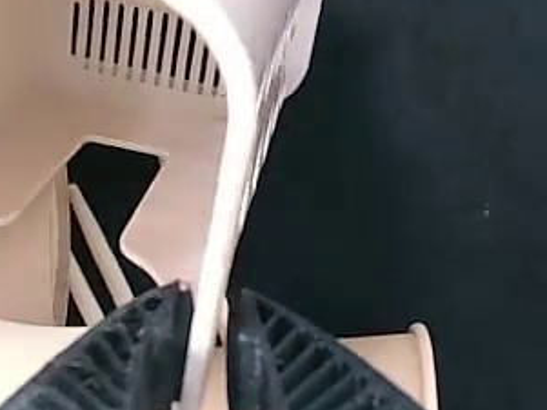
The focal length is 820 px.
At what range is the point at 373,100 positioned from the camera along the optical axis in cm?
25.8

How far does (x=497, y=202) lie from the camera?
251mm

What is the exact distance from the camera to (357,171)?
253 millimetres

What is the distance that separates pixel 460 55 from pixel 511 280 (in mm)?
74

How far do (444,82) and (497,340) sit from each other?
8.2 centimetres

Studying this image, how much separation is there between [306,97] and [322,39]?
0.067 feet

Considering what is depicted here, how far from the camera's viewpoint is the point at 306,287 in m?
0.246

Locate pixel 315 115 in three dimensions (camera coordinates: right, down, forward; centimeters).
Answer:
(1.3, -2.8, 25.7)

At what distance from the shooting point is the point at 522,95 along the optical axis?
0.847ft

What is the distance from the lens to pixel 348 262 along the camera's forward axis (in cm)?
24.7

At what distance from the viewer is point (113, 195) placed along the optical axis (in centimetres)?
25.1

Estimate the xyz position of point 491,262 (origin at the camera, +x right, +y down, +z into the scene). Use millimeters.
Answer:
(66, 17, 247)

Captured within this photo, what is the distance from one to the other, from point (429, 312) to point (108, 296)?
0.096m

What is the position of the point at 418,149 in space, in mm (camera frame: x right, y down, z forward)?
(46, -17, 255)

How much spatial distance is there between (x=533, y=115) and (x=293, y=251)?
0.088 m

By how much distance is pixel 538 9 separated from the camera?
26.4 centimetres

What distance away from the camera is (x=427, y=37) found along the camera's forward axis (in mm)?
263

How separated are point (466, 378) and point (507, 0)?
122 millimetres
